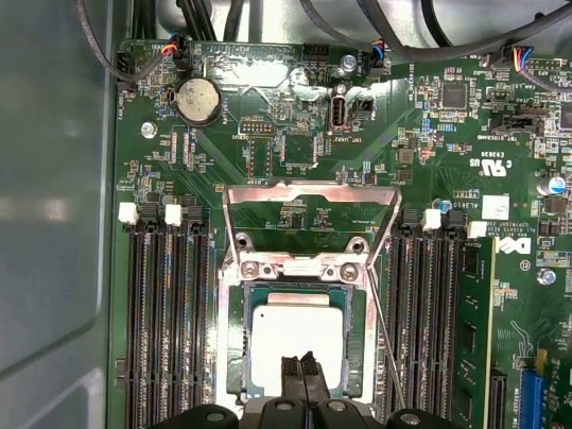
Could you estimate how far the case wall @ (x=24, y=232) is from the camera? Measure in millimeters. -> 132
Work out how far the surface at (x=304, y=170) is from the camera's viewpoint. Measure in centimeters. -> 20.2
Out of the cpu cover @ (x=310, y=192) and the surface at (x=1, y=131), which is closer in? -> surface at (x=1, y=131)
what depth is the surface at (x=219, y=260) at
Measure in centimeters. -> 19.9
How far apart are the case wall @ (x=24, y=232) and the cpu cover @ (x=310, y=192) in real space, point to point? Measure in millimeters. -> 119
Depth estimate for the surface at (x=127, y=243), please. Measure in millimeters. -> 197
